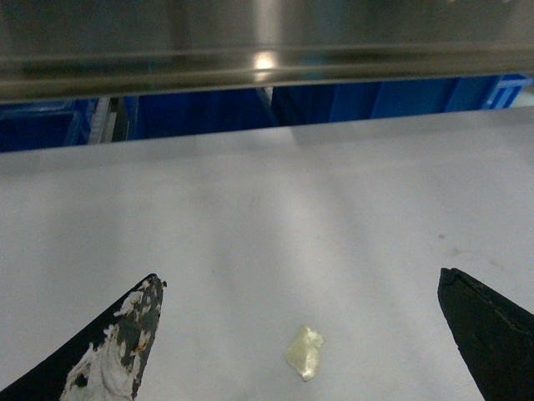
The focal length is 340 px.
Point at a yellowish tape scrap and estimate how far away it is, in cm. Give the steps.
Pixel: (304, 352)
Edges: (295, 370), (318, 333)
Size in pixels = sqrt((318 - 295)^2 + (370 - 333)^2) = 44 px
Physical size ≈ 3.1 cm
Distance from the camera = focal length * physical size / size in pixels = 340 * 3.1 / 44 = 24.0 cm
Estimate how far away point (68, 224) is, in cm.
28.8
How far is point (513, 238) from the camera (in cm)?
32.6
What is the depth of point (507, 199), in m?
0.36
